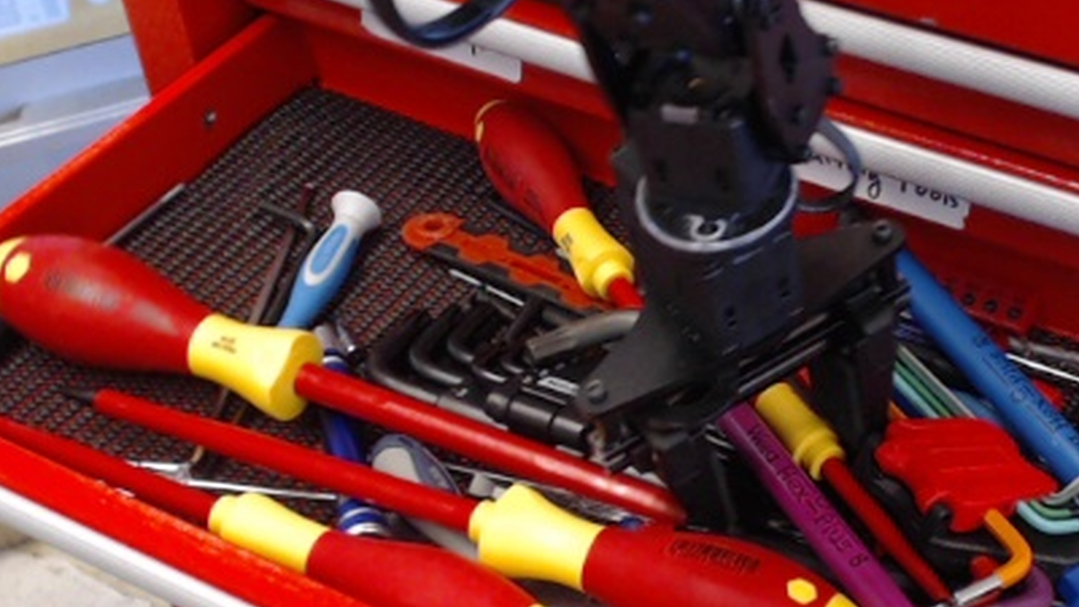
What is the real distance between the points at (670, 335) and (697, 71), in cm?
8.2
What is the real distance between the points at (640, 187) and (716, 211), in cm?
2.7
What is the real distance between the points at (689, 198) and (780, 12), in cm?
5.5
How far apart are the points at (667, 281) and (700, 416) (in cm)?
3.9
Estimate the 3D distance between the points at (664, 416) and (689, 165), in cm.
7.9
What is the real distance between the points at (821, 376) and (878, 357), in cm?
3.4
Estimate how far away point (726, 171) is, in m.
0.380
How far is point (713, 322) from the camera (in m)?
0.417
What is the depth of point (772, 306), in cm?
42.4
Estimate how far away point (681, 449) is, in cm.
43.5
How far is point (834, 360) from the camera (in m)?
0.475
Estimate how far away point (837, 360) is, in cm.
46.9
